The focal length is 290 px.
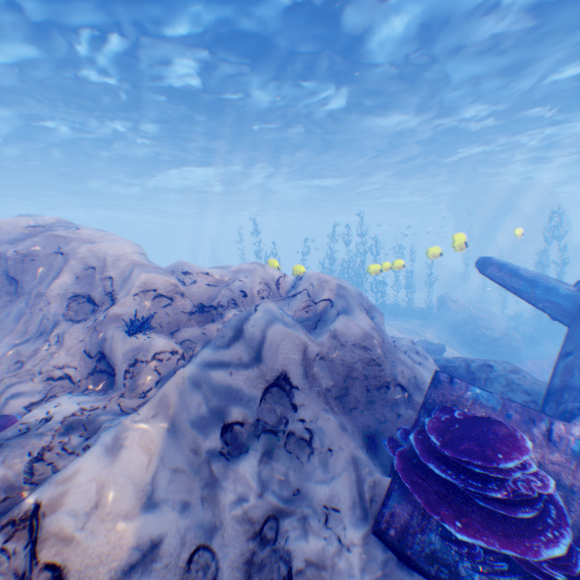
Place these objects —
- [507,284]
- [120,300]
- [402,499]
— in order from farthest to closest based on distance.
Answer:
[507,284], [120,300], [402,499]

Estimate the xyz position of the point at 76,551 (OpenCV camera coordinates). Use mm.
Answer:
(-1722, 2110, 2340)

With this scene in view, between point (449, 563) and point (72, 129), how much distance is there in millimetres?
25055

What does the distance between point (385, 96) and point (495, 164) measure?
57.3 feet

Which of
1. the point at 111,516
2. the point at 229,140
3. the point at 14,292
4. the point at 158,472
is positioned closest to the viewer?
the point at 111,516

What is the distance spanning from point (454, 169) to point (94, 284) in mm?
30748

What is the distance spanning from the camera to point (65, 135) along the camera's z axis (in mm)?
19000

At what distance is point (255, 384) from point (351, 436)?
1.85 metres

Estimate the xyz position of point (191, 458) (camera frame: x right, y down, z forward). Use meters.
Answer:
(-1.08, 1.85, 3.20)

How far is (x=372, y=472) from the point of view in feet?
14.0

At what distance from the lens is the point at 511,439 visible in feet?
10.9

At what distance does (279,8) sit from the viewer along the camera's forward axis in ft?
31.4

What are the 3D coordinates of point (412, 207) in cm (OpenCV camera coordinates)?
(2026, -1353, 4784)

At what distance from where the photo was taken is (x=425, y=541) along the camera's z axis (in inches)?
135

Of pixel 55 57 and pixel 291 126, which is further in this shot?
pixel 291 126

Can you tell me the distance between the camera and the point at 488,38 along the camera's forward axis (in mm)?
11000

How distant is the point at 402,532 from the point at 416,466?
0.75m

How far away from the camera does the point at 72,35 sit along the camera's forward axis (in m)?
10.6

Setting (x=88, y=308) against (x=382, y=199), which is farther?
(x=382, y=199)

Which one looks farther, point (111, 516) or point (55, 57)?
point (55, 57)

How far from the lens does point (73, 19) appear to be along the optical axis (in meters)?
9.92

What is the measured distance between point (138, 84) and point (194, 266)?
11940mm

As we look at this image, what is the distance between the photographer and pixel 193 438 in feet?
10.9
